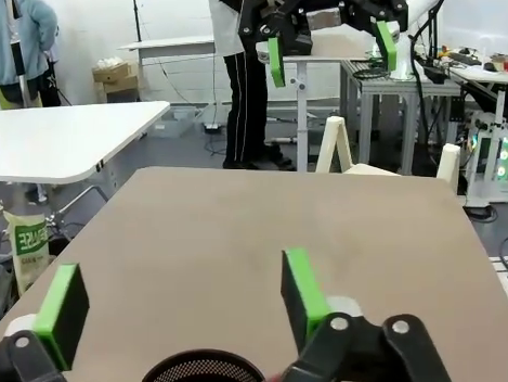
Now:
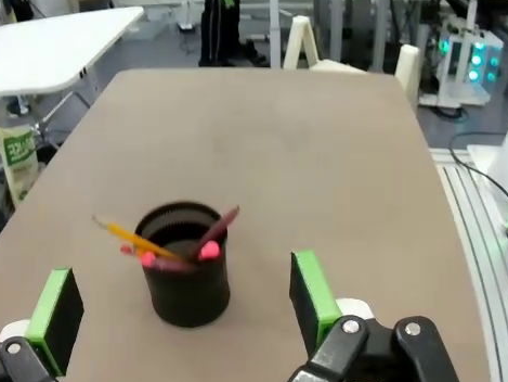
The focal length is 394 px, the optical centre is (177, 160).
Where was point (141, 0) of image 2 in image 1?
[168, 98]
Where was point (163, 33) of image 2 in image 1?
[188, 131]
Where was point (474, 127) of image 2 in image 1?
[506, 226]
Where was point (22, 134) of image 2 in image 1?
[35, 223]
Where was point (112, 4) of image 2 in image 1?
[139, 99]
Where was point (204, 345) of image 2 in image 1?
out of view
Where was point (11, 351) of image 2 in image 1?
on the gripper
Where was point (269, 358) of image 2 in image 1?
out of view
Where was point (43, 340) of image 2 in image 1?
on the gripper
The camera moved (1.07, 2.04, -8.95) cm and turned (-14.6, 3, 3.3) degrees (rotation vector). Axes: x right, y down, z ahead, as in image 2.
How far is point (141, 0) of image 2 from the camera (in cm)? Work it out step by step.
In image 1: (168, 98)
Lens distortion: too large to triangulate
Estimated depth ~ 397.9 cm
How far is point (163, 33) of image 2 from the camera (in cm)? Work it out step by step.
In image 1: (188, 131)
Lens distortion: too large to triangulate
Estimated depth ~ 359.9 cm
